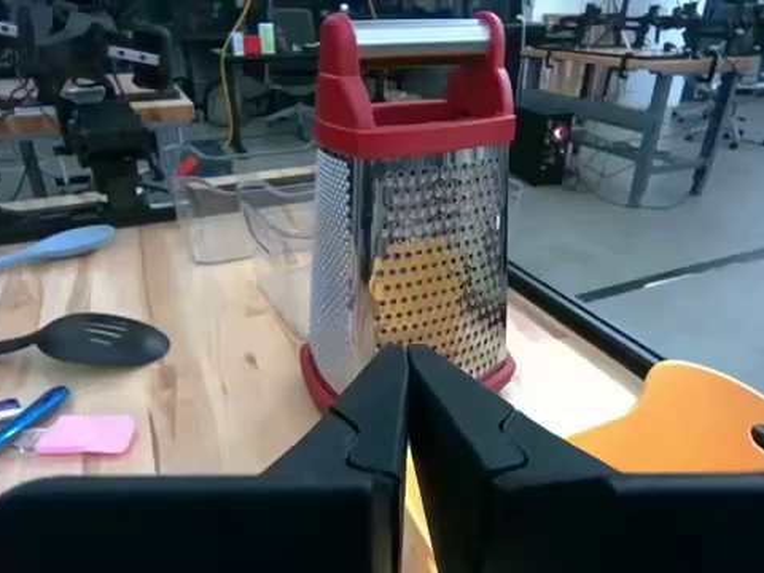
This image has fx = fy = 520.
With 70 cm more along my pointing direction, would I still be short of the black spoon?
nope
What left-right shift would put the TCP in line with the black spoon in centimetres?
Probably 23.8 cm to the left.
